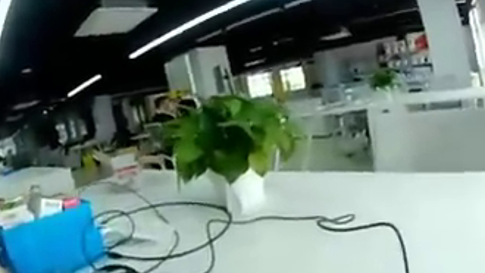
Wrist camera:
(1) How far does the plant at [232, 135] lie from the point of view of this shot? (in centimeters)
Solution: It's roughly 72.3 centimeters from the lens.
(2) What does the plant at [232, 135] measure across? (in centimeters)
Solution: I'd put it at 19.5 centimeters.
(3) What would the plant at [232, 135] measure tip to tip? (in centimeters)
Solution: Around 29.7 centimeters long.
